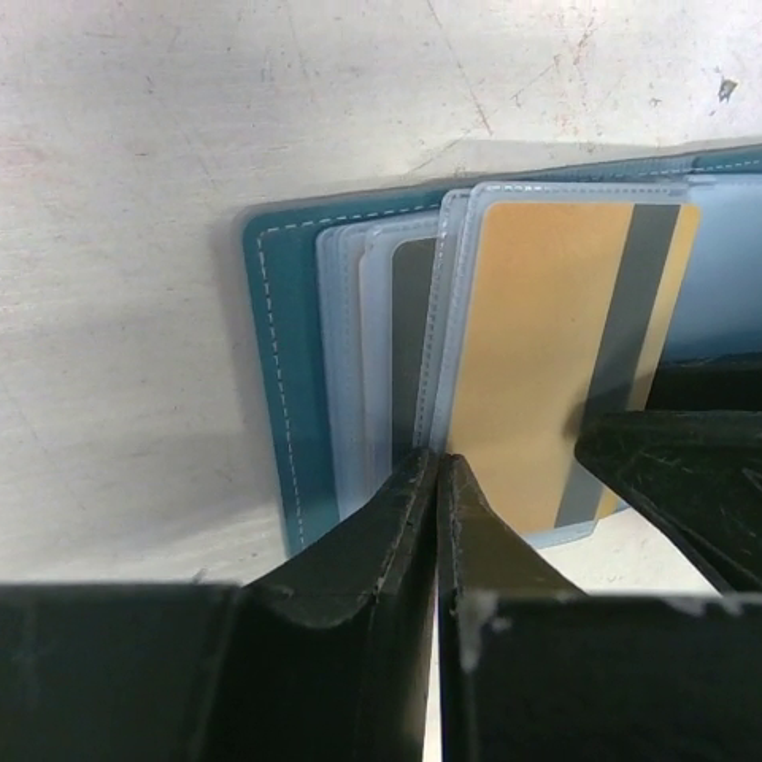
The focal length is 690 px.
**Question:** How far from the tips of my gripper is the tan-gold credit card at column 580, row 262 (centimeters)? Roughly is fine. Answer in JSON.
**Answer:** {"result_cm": 5}

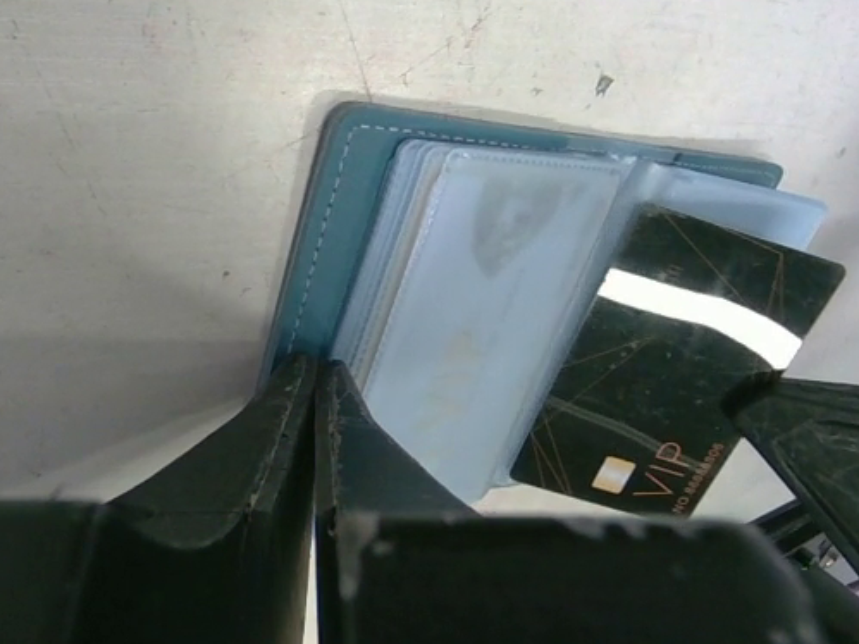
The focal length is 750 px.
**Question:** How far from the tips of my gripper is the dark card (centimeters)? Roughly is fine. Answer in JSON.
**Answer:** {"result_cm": 10}

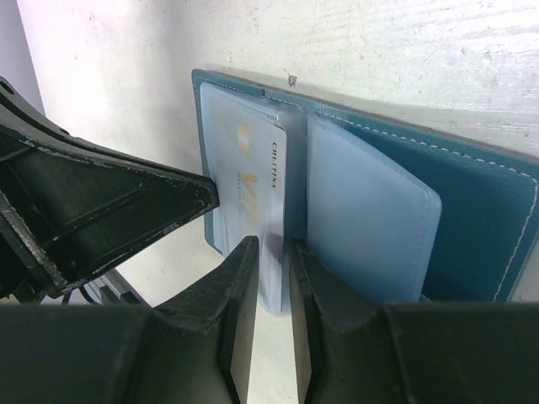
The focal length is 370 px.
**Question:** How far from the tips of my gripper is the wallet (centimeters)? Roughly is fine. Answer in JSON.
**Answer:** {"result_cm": 8}

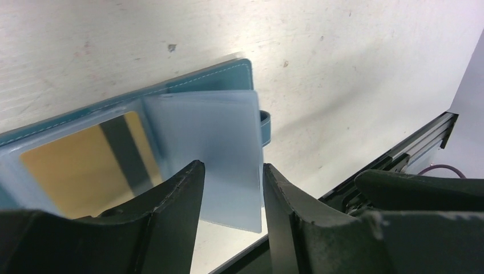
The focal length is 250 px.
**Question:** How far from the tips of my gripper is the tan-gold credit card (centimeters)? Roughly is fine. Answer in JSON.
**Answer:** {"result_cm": 8}

